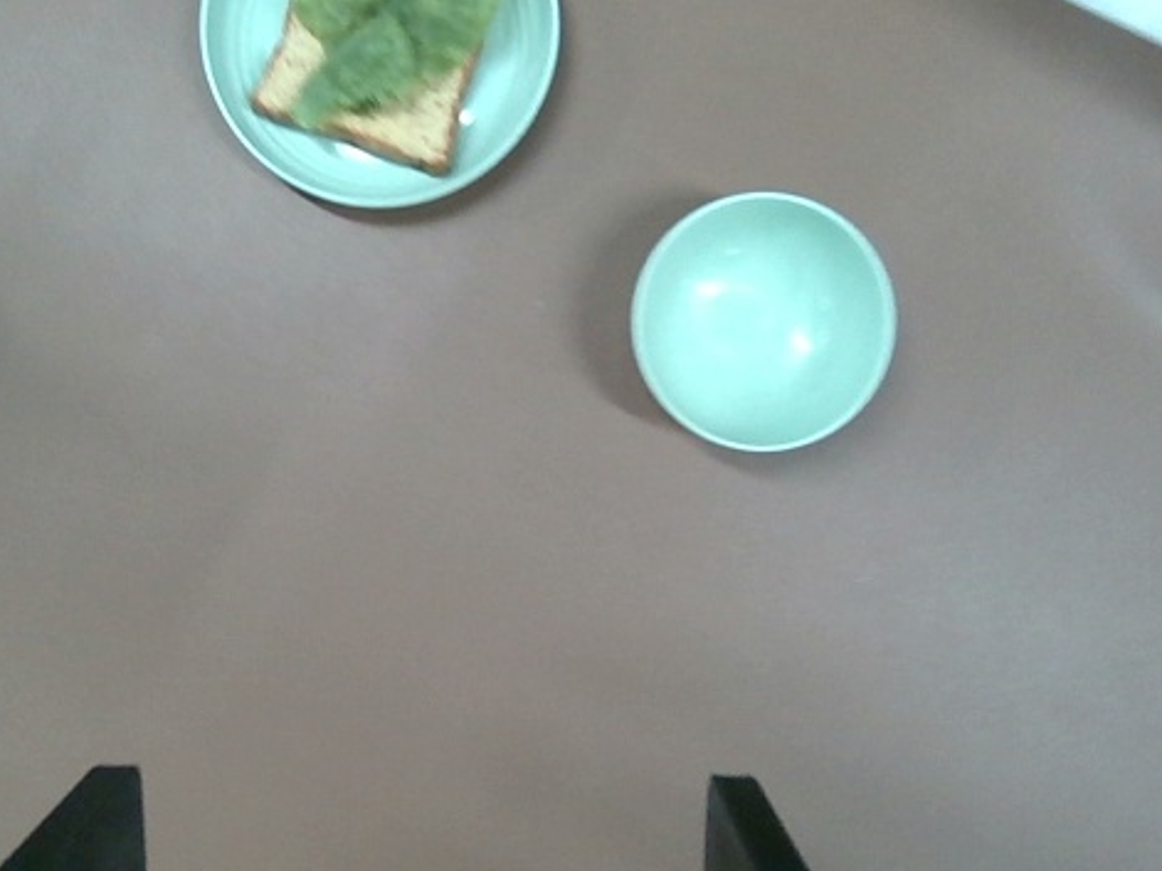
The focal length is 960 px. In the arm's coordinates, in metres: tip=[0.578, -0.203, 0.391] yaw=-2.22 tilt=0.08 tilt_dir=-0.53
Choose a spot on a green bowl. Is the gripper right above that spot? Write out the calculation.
Green bowl: pixel (766, 299)
Going straight down, the gripper lands at: (477, 568)
Gap right in the image ≈ 0.167 m
Gap up in the image ≈ 0.149 m
Image right, in the arm's axes = (cos(yaw), sin(yaw)) = (cos(-2.22), sin(-2.22)) = (-0.605, -0.797)
Image up, in the arm's axes = (-sin(yaw), cos(yaw)) = (0.797, -0.605)
Move = gap right × image right + gap up × image up = 0.167 × (-0.605, -0.797) + 0.149 × (0.797, -0.605) = (0.018, -0.223) m
Goal = tip + move = (0.578, -0.203) + (0.018, -0.223) = (0.596, -0.426) m
Length of the move = √(0.018² + (-0.223)²) = 0.224 m
Lined up (within 0.02 m)? 0.224 ≥ 0.02, so no
